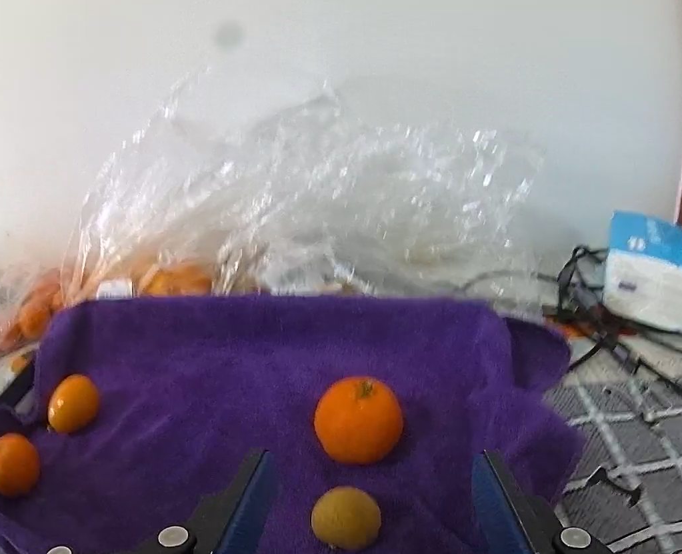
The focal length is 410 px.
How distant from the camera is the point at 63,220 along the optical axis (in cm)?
41.1

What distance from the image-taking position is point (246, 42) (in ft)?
1.127

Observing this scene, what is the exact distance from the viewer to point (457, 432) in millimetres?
192

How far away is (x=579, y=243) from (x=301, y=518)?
0.407 metres

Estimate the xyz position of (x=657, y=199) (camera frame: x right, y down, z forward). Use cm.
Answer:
(37.1, -11.4, 38.1)

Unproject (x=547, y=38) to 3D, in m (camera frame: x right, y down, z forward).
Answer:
(0.196, -0.252, 0.327)

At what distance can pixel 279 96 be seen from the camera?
0.363 metres

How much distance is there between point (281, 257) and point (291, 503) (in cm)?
18.9

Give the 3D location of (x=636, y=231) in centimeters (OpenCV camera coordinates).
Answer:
(26.4, -5.5, 30.4)

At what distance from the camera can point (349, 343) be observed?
0.853 feet

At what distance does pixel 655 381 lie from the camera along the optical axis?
209 mm

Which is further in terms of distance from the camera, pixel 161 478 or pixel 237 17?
pixel 237 17

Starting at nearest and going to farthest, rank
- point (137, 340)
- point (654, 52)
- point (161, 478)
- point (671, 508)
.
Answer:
point (671, 508), point (161, 478), point (137, 340), point (654, 52)

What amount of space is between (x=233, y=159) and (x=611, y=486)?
369mm

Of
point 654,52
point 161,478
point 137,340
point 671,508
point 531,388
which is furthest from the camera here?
point 654,52

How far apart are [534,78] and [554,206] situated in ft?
0.458

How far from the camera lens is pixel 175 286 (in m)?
0.330

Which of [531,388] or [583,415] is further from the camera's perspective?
[531,388]

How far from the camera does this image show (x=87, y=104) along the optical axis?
0.360 metres

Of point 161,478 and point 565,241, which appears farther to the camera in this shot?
point 565,241

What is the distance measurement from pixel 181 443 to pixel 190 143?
0.255m

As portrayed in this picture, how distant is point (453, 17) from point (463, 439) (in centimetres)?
36.6

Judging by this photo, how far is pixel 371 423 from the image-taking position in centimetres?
17.3
